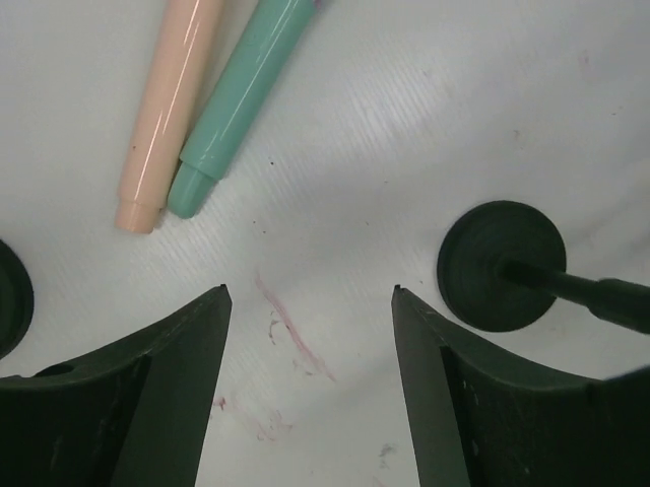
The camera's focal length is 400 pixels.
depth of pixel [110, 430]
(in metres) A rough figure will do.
0.07
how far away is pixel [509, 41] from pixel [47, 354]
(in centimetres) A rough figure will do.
43
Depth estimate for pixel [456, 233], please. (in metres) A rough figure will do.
0.32
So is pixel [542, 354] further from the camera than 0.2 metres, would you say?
Yes.
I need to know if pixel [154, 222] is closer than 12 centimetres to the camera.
No.
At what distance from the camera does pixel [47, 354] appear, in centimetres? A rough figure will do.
29
